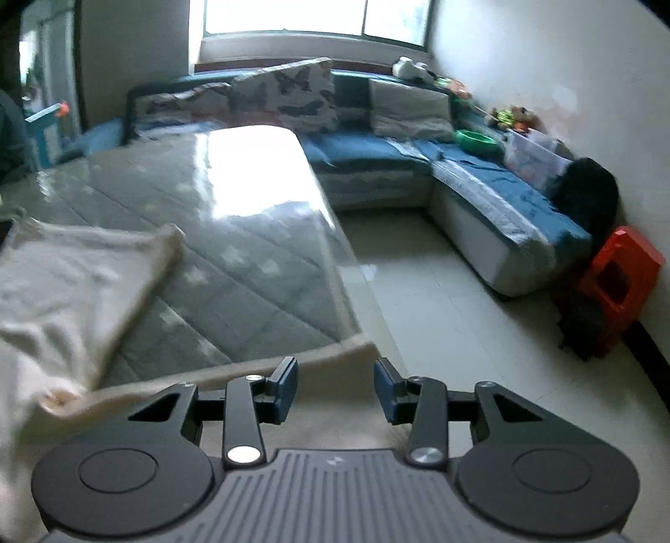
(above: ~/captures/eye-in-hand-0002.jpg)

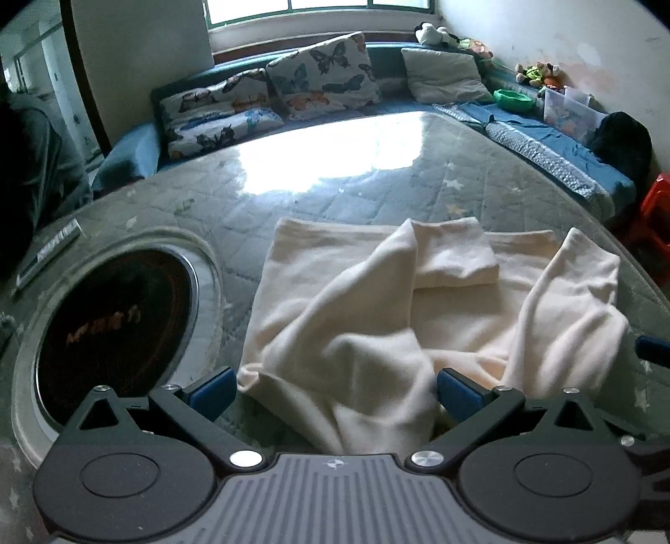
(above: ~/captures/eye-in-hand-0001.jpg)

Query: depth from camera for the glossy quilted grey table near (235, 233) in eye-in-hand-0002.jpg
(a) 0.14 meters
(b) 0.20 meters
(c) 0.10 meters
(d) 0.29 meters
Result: d
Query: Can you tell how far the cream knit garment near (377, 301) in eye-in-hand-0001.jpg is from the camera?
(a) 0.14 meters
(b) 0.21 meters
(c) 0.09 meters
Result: b
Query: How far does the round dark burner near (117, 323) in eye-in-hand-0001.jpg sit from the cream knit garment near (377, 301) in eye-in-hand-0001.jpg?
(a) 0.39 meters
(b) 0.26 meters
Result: b
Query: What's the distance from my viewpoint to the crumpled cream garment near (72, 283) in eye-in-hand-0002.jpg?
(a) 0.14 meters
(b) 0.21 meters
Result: b
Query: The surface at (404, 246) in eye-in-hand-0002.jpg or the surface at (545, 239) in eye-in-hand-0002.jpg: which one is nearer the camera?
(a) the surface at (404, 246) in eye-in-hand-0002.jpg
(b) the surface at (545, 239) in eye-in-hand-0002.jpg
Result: b
